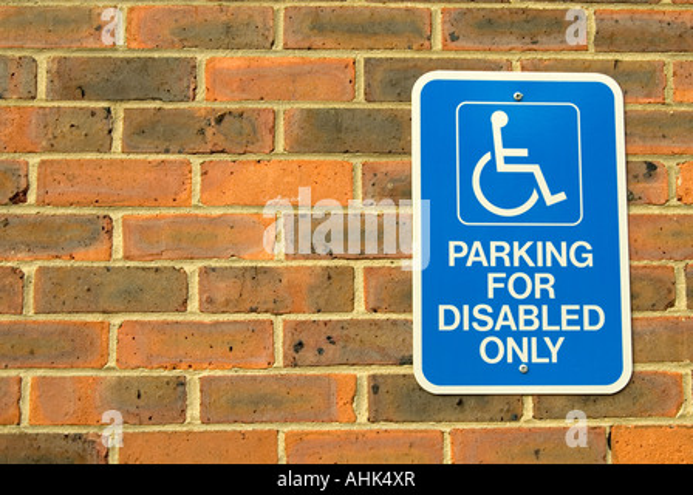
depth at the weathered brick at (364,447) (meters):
1.69
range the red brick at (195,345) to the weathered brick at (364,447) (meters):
0.27
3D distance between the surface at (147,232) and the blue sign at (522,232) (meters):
0.52
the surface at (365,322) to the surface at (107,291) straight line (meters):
0.36
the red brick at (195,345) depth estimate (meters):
1.69
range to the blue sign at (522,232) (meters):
1.69
